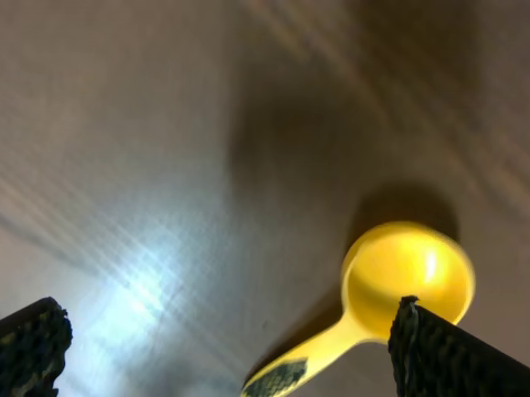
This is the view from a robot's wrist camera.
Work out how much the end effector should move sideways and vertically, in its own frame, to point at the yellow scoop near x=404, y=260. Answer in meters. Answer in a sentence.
Aligning the claw with the yellow scoop near x=404, y=260 in gripper coordinates takes 0.101 m right and 0.053 m down.
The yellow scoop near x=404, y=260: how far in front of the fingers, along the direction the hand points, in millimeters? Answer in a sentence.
Projected onto the approach axis, the distance from the fingertips to the yellow scoop near x=404, y=260 comes to 102 mm.
